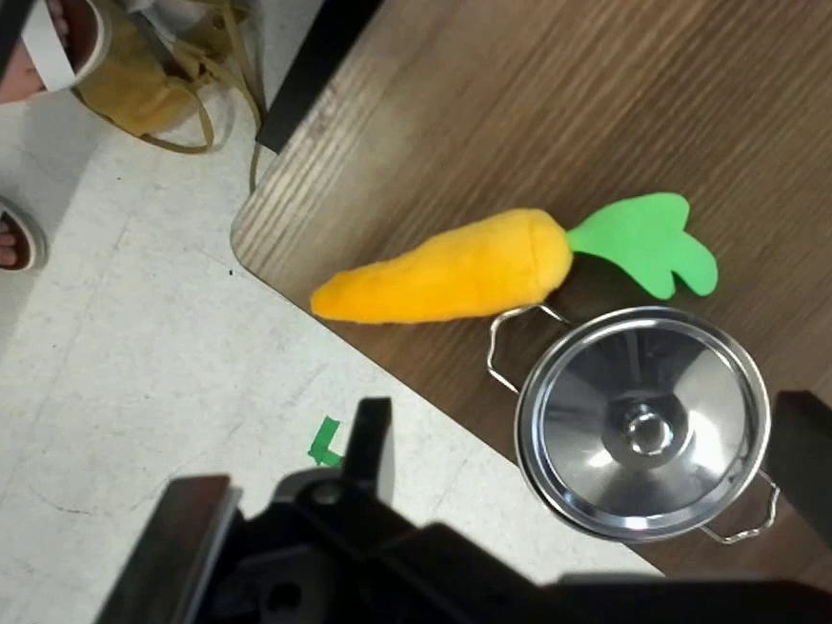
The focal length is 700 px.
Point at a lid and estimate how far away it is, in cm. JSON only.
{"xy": [642, 422], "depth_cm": 28.4}
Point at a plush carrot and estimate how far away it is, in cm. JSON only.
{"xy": [486, 270], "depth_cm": 27.0}
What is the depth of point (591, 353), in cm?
28.3
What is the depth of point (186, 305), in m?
1.031
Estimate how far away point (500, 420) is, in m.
0.319
